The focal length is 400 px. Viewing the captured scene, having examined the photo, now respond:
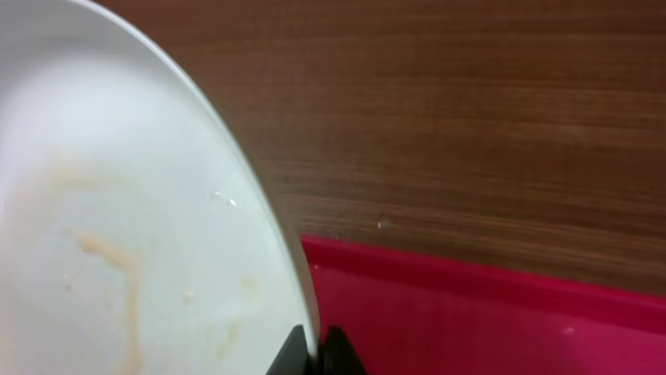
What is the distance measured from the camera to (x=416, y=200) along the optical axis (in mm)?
256

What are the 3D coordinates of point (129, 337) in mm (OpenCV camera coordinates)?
(-67, 49, 128)

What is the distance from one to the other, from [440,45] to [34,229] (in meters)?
0.272

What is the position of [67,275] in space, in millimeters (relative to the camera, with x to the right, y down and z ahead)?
(-91, 30, 132)

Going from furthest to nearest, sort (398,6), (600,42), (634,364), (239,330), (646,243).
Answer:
(398,6) → (600,42) → (646,243) → (634,364) → (239,330)

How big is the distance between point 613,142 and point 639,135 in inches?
0.55

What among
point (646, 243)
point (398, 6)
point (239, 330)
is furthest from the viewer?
point (398, 6)

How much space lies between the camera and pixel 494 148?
0.257 meters

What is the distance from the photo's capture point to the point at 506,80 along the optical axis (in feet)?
0.900

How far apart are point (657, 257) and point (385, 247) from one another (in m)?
0.141

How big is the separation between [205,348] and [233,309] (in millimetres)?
17

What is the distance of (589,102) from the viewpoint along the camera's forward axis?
25.4cm

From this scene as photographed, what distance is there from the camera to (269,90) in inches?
12.72

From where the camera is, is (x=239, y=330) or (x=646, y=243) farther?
(x=646, y=243)

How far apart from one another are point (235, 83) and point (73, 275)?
23.4 centimetres

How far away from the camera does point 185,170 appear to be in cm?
11.3

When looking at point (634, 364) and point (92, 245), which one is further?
point (634, 364)

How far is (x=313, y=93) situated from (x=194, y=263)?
0.712ft

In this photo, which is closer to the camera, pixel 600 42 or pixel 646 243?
pixel 646 243

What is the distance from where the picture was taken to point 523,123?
0.850 feet

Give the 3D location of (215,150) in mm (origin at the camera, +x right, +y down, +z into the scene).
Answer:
(-32, -10, 109)

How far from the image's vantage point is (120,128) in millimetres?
118

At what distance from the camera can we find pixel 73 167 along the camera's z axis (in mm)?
127
